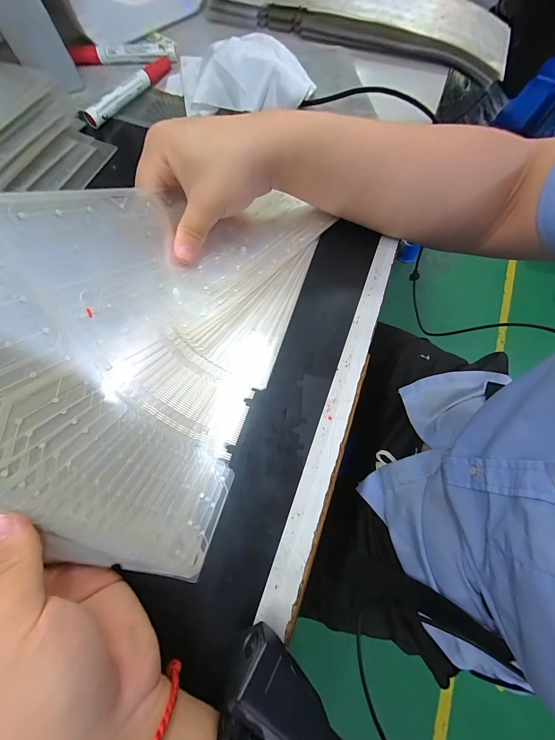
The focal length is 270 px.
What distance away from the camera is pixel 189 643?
0.166 meters

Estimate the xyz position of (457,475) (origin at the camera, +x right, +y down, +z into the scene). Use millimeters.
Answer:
(183, 107, 271)

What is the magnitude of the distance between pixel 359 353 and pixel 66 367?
0.212m

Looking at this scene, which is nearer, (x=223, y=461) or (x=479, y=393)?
(x=223, y=461)

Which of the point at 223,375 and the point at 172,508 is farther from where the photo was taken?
the point at 223,375

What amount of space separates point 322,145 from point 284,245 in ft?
0.263

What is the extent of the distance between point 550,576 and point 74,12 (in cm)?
70.3

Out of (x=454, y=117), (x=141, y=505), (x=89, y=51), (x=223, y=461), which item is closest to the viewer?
(x=141, y=505)

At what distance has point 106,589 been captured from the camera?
158 millimetres

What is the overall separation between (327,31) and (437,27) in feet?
0.483

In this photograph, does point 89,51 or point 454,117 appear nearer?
point 89,51

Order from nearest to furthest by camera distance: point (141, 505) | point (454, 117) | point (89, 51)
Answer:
point (141, 505) < point (89, 51) < point (454, 117)

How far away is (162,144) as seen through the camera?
0.191 metres

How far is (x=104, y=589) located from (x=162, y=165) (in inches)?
11.27

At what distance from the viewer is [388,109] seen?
32.3 cm

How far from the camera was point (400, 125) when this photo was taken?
0.701ft

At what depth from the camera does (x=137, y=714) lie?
12.1cm

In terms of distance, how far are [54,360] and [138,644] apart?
0.531 feet

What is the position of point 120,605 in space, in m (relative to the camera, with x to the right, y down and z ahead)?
(-0.090, 0.135, 0.152)

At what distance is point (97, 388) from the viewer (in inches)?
6.84

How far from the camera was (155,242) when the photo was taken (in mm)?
212

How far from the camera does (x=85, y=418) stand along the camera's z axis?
0.167 meters

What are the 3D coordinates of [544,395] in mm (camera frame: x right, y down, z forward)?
(215, 21, 215)
